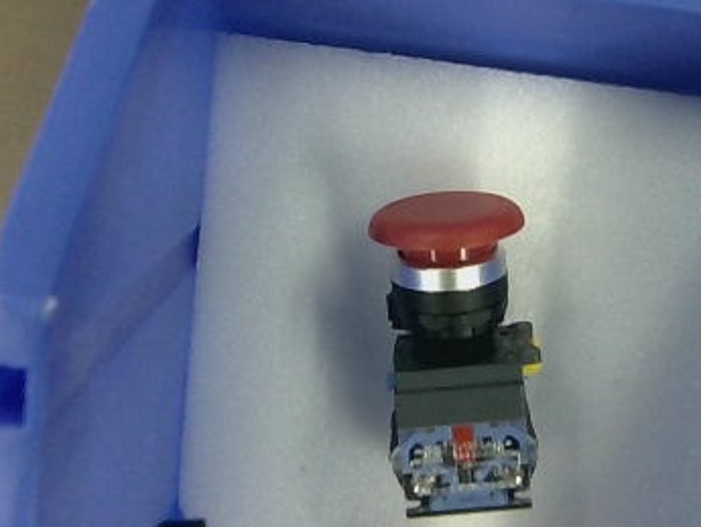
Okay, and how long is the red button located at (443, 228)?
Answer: 3.6cm, roughly.
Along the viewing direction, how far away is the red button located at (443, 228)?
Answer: Roughly 22.3cm.
